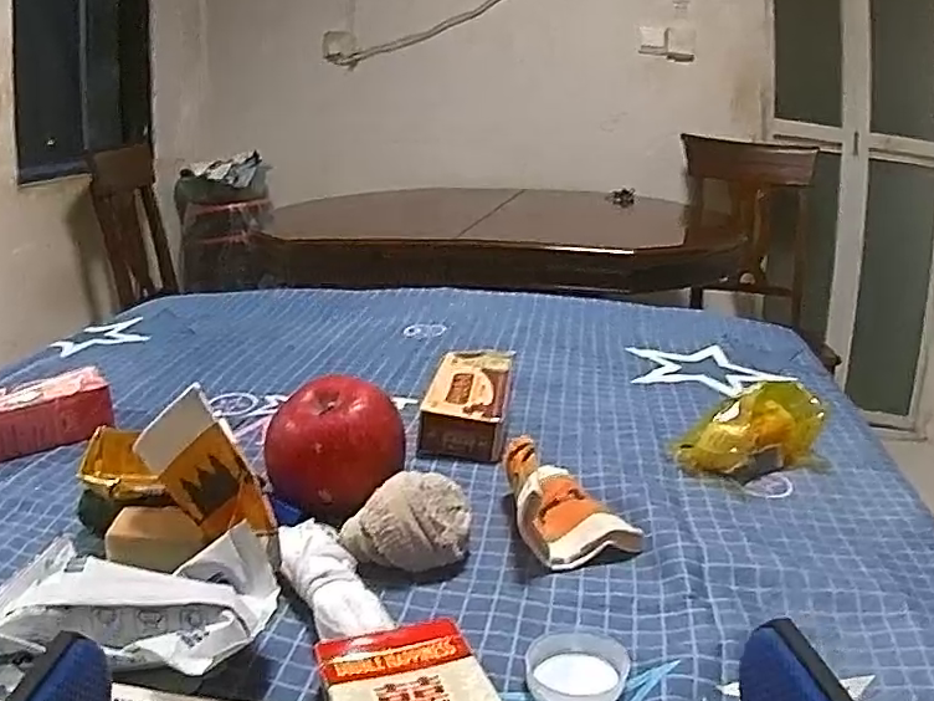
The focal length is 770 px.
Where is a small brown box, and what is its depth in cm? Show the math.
Position in the image: (468, 403)
Edge pixels: (422, 399), (506, 409)
Size in pixels = sqrt((506 - 422)**2 + (409 - 399)**2) = 85 px
True size ~ 5.6 cm
Depth = focal length * true size / size in pixels = 770 * 5.6 / 85 = 50.7 cm
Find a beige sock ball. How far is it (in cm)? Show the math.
Position in the image: (410, 521)
Edge pixels: (374, 490), (451, 567)
Size in pixels = sqrt((451 - 374)**2 + (567 - 490)**2) = 109 px
True size ~ 5.3 cm
Depth = focal length * true size / size in pixels = 770 * 5.3 / 109 = 37.4 cm
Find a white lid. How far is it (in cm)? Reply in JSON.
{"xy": [580, 670], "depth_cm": 29.9}
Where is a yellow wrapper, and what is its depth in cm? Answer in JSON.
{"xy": [758, 428], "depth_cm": 44.9}
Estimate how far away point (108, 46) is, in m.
2.146
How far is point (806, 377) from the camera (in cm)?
63.8
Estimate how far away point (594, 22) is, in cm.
211.5
